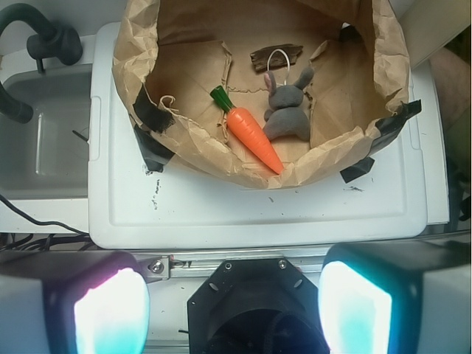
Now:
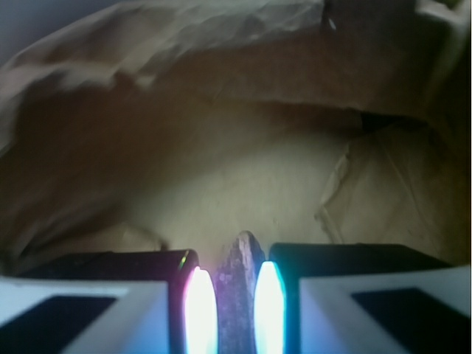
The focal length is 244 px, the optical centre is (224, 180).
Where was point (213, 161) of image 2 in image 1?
[267, 30]
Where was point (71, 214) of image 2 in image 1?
[189, 32]
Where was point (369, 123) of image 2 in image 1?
[342, 38]
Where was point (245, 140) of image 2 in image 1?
[285, 26]
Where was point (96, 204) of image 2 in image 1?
[203, 31]
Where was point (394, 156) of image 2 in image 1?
[347, 55]
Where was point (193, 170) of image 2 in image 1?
[256, 31]
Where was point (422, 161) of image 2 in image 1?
[357, 59]
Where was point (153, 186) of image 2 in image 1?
[234, 32]
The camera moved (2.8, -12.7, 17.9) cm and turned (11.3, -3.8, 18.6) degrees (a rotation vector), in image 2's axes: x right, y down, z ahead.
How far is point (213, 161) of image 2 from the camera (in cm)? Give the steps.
Match in image 1: (267, 30)
Lens distortion: too large to triangulate
Depth ≈ 15.2 cm
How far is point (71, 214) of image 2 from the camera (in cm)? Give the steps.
Match in image 1: (189, 32)
Lens distortion: too large to triangulate
Depth ≈ 15.3 cm
